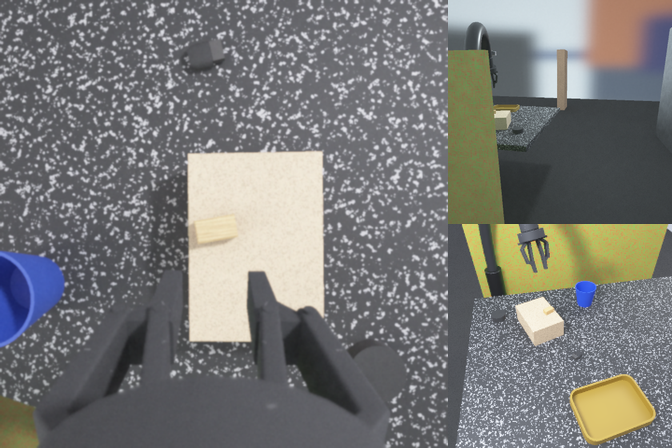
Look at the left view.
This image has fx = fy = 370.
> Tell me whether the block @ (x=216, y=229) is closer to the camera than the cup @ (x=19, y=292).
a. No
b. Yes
b. Yes
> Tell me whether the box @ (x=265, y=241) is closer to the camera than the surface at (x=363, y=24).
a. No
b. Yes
b. Yes
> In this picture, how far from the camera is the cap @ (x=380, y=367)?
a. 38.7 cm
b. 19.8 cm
a. 38.7 cm
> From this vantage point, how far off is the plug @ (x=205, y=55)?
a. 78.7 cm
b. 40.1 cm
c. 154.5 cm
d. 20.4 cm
b. 40.1 cm
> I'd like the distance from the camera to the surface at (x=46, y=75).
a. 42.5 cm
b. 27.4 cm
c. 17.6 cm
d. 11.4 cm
a. 42.5 cm
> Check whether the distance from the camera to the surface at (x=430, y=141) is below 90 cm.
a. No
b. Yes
b. Yes
